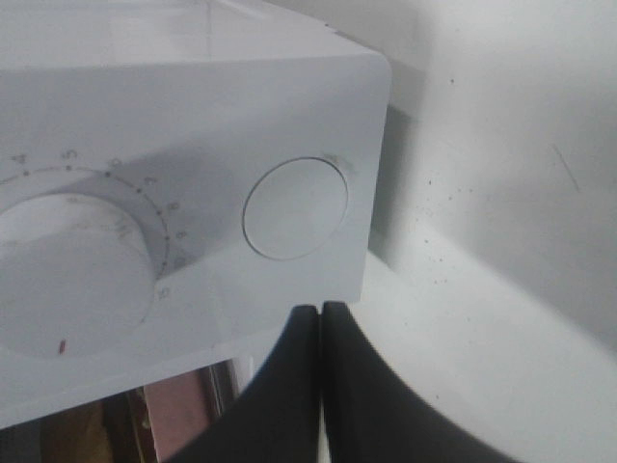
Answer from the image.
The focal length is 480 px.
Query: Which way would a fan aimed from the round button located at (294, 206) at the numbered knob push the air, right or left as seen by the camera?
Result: left
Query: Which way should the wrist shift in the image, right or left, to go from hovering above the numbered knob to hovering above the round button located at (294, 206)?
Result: right
